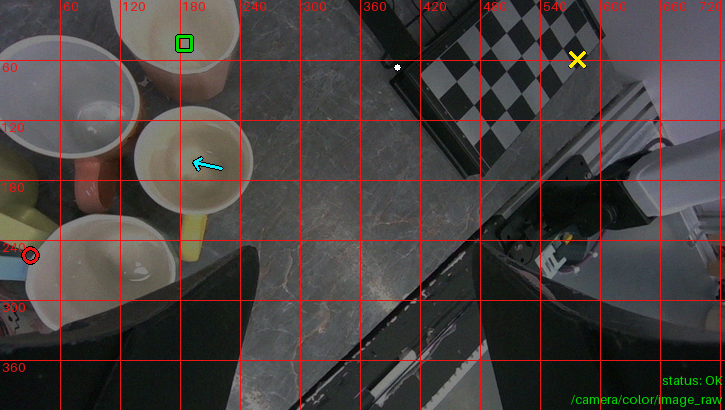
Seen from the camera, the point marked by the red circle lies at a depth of 24 centimetres.
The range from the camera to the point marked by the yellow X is 52 centimetres.
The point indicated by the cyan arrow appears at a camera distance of 36 centimetres.
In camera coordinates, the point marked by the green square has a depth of 35 centimetres.
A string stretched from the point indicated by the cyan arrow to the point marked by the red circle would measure 15 centimetres.
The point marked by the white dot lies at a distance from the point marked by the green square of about 23 centimetres.
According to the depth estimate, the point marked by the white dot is 45 centimetres from the camera.
